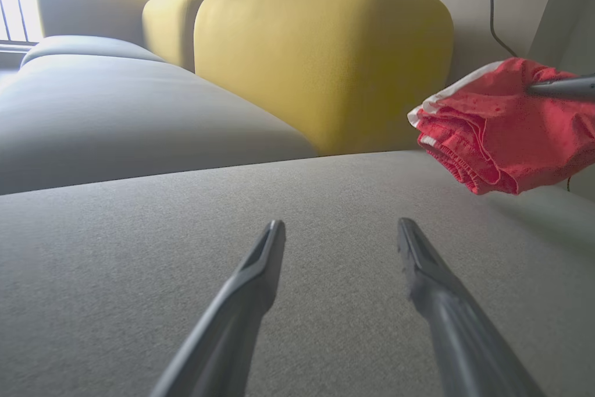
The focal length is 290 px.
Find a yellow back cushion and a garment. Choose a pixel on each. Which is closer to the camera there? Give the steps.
Yellow back cushion: at (321, 63), depth ≈ 59.9 cm
Garment: at (513, 133), depth ≈ 30.2 cm
Comparison: 30.2 < 59.9
Answer: garment
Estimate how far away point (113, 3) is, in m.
1.699
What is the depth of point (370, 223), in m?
0.251
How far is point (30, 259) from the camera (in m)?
0.158
